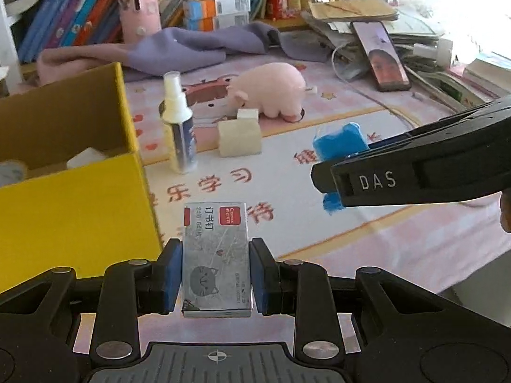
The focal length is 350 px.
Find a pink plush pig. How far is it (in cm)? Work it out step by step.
Position in the image: (271, 88)
Edge pixels: (231, 81), (303, 95)
Apparent span = √((303 − 231)² + (95 − 81)²) = 73 px
Real span ≈ 10.4 cm
Distance = focal length × real span / apparent span = 350 × 10.4 / 73 = 49.9 cm
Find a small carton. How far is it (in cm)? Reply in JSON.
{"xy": [216, 282], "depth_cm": 12.6}
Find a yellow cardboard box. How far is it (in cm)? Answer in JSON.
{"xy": [88, 218], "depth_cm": 25.2}
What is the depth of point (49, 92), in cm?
38.7
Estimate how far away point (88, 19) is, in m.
0.71
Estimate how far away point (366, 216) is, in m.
0.33
